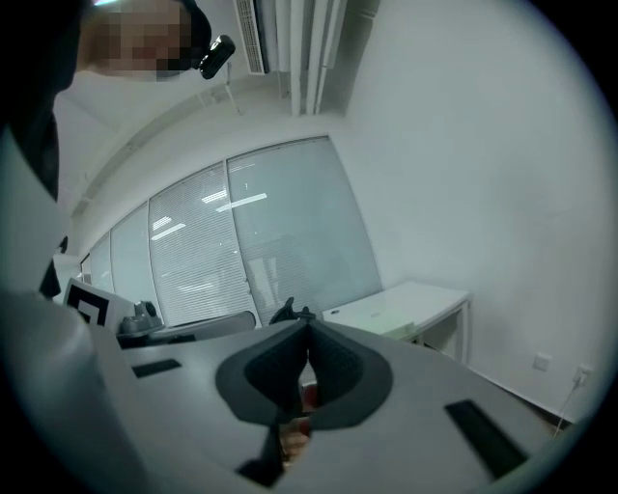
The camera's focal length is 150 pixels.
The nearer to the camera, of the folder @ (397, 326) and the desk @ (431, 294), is the folder.
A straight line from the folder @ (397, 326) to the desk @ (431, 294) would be 0.47 metres long.
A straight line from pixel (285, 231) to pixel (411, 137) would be 1.20 metres long.
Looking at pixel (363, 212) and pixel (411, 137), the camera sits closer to pixel (411, 137).
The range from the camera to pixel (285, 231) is 1.23 metres.
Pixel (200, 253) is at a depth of 1.16 metres.
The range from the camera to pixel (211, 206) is 1.21 metres.
